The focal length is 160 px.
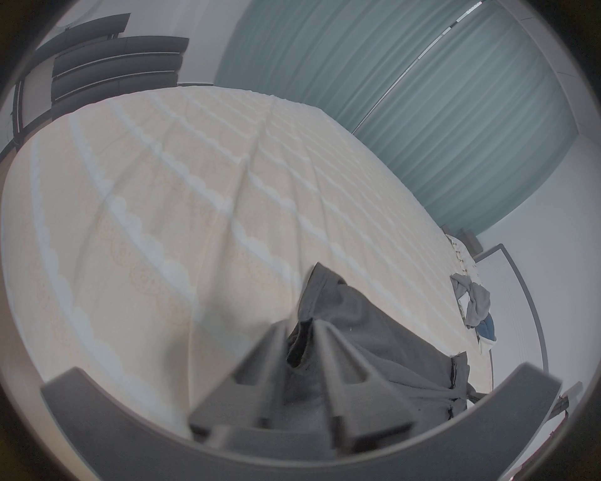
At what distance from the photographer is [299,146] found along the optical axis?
33.7 cm

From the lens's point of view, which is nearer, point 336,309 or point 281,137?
point 336,309

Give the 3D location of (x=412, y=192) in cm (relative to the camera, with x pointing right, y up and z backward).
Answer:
(109.0, 46.7, -133.8)

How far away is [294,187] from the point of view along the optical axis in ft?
0.76

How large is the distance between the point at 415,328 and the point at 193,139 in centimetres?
45.8

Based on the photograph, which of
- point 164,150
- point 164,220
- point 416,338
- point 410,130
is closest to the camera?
point 164,220

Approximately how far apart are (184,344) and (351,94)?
169.2 cm

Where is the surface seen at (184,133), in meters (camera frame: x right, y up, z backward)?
(-0.167, 0.156, -0.179)

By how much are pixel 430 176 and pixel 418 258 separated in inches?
53.15

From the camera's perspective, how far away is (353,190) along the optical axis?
35.1 centimetres

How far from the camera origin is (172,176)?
0.447ft

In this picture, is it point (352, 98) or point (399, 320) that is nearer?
point (399, 320)

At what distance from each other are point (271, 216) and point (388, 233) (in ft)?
0.93

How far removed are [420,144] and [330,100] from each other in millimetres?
866

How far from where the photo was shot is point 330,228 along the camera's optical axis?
0.23 m

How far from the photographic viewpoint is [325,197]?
0.873 feet

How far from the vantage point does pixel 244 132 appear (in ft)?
0.85

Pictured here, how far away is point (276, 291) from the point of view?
13.8 centimetres

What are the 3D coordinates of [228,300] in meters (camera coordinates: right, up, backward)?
(-0.053, -0.045, -0.112)

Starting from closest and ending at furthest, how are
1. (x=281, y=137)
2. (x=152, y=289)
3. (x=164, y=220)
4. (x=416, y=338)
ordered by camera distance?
(x=152, y=289) → (x=164, y=220) → (x=416, y=338) → (x=281, y=137)

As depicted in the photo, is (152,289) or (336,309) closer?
(152,289)

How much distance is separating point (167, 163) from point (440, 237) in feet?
4.10

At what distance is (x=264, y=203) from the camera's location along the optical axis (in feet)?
0.61
